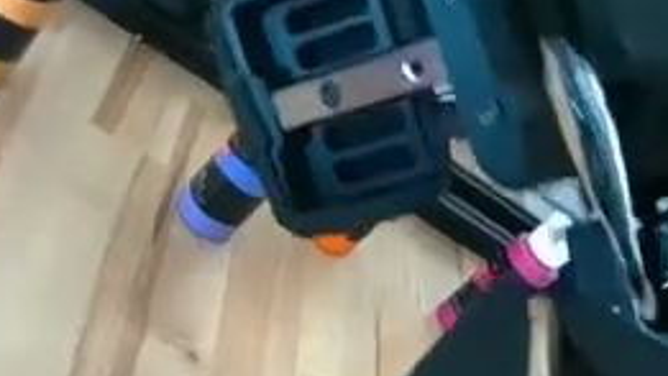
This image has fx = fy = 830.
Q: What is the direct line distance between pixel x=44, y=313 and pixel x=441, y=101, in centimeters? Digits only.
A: 21.4
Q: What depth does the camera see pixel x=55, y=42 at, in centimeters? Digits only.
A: 45.5
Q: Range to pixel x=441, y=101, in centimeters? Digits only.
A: 18.3
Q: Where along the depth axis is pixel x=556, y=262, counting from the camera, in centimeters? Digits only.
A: 47.5
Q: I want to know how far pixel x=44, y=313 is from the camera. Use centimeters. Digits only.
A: 33.7
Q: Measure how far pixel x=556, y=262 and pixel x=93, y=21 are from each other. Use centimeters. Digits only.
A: 29.8
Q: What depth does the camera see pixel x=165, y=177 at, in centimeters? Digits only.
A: 43.7
